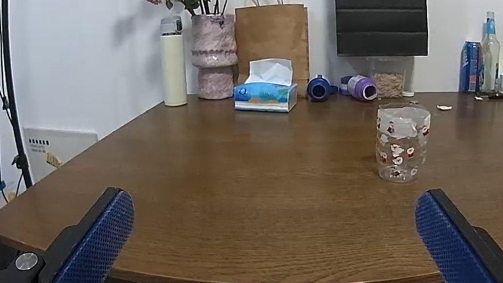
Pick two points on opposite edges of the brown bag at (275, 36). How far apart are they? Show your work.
Physical size: about 21.1 cm
Opposite edges: (236, 38), (307, 36)
Size in pixels = sqrt((307 - 236)^2 + (38 - 36)^2) = 71 px
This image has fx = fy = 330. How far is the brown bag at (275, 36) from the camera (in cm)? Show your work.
Distance from the camera = focal length * physical size / size in pixels = 330 * 21.1 / 71 = 98.1 cm
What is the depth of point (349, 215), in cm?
34.5
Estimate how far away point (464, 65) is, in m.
0.960
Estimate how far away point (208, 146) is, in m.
0.567
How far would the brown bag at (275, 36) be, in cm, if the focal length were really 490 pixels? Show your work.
Distance from the camera = focal length * physical size / size in pixels = 490 * 21.1 / 71 = 145.6 cm
